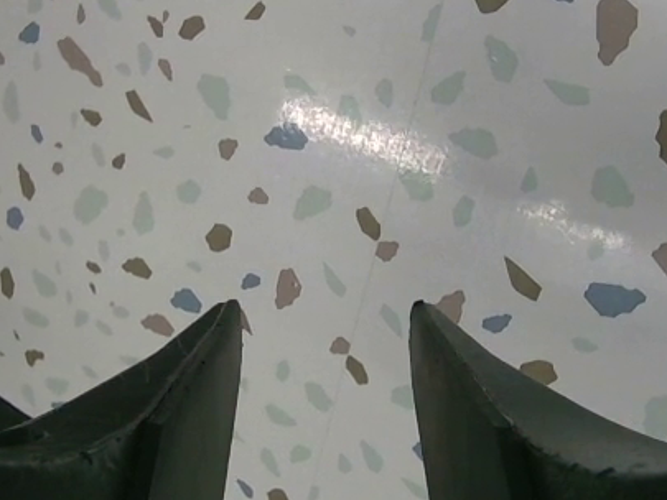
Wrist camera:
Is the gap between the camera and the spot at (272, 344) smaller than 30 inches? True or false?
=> True
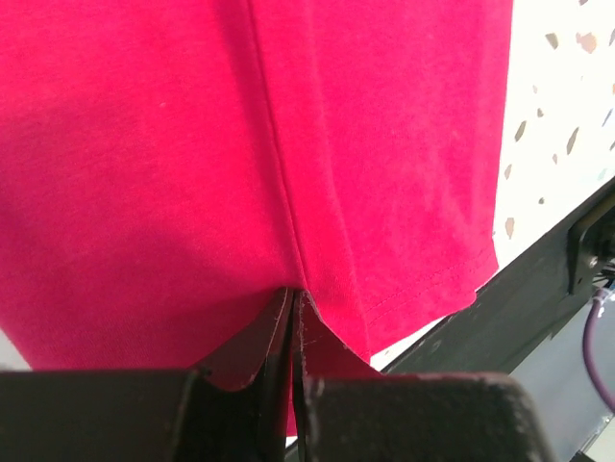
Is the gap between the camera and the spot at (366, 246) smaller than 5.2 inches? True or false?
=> False
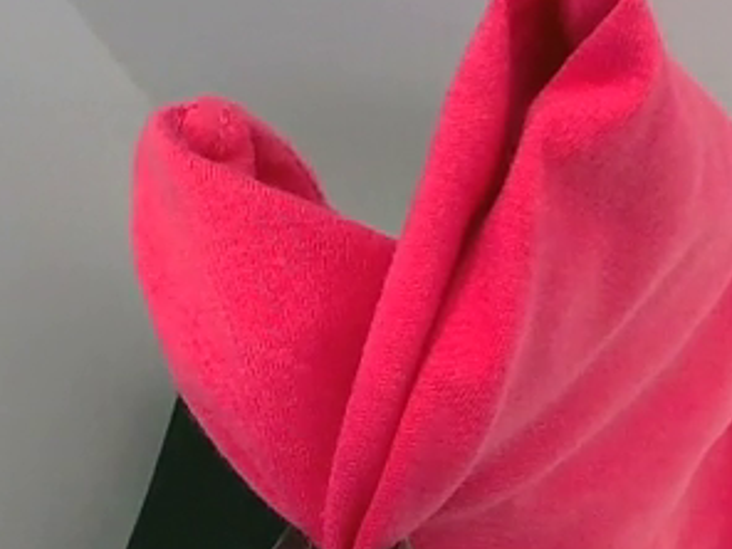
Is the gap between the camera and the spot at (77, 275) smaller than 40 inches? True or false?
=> True
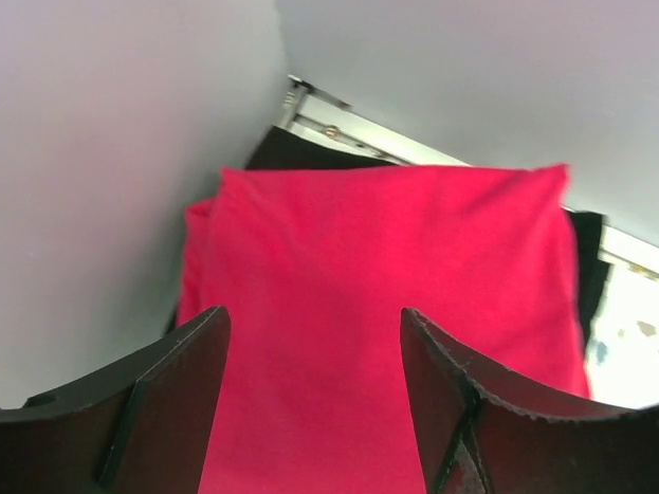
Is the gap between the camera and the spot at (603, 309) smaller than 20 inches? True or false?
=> True
